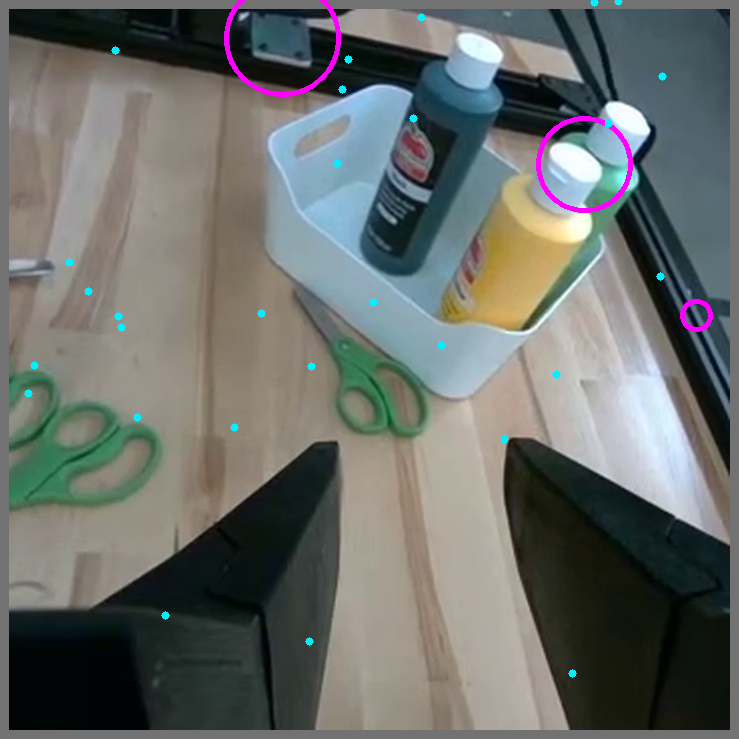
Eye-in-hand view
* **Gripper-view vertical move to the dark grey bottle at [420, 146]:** up
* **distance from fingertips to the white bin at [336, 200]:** 0.408 m
